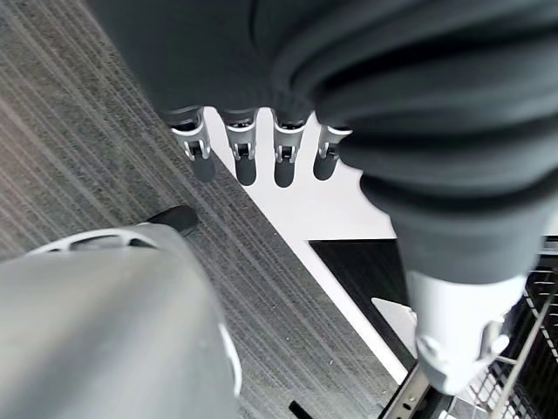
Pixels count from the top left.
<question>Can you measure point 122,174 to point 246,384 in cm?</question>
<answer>Somewhere around 55.8 cm.</answer>
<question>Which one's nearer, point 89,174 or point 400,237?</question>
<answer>Point 400,237, I think.</answer>
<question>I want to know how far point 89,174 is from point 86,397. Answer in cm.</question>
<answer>Roughly 54.7 cm in a straight line.</answer>
